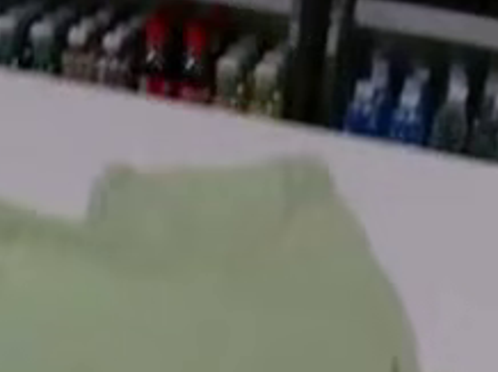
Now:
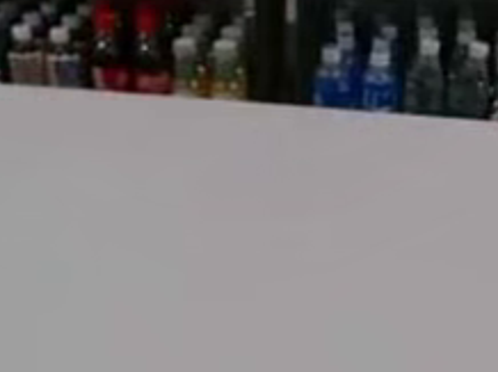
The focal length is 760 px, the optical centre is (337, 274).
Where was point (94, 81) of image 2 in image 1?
[139, 86]
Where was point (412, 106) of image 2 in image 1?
[437, 146]
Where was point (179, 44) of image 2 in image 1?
[223, 63]
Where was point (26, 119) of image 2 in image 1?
[91, 118]
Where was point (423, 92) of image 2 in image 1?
[448, 135]
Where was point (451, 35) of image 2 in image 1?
[479, 85]
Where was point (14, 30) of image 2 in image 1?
[71, 32]
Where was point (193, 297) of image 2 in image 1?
[225, 286]
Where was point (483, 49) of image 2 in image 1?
out of view
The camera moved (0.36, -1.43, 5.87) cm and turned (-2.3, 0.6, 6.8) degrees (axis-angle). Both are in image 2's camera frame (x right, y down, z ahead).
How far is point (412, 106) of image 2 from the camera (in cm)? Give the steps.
In image 1: (437, 146)
Lens distortion: small
Corrected for the turn = (437, 146) rotated by (2.3, -0.6, -6.8) degrees = (412, 104)
Disparity in y = 104 - 106 = -2 px, too small to triangulate
Depth by eye ≈ 129.3 cm
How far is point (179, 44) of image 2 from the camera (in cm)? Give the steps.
In image 1: (223, 63)
Lens distortion: small
Corrected for the turn = (223, 63) rotated by (2.3, -0.6, -6.8) degrees = (187, 45)
Disparity in x = 187 - 179 = 8 px, too small to triangulate
Depth by eye ≈ 128.3 cm
